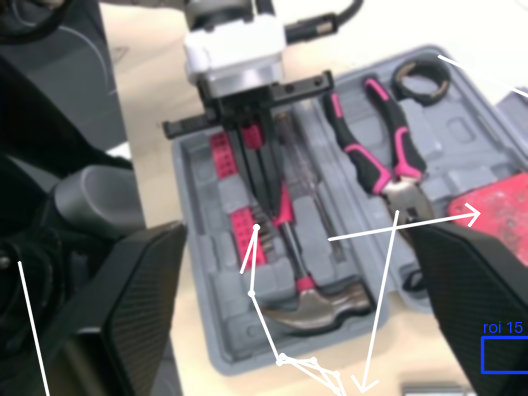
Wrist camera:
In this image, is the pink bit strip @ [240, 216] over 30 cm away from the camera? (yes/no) no
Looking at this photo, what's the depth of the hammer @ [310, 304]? 21.4 cm from the camera.
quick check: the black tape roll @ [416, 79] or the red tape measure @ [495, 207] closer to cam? The red tape measure is nearer the lens.
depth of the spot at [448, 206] It's 22.7 cm away.
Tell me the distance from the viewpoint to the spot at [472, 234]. Its depth is about 7.6 cm.
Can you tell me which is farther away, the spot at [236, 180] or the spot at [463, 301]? My answer is the spot at [236, 180].
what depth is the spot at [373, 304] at Estimated at 20.7 cm.
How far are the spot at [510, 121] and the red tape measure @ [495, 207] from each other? The distance is about 8.1 cm.
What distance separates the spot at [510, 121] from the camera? I'd say 24.8 cm.
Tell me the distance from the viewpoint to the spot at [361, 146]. 25.4 cm.
